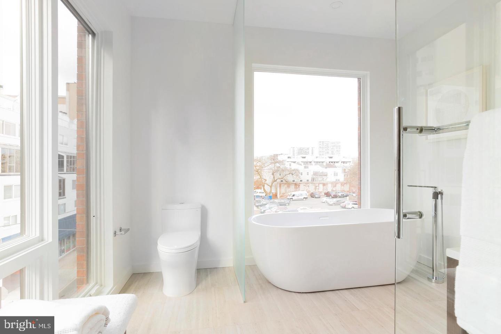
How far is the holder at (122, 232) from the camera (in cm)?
219.4
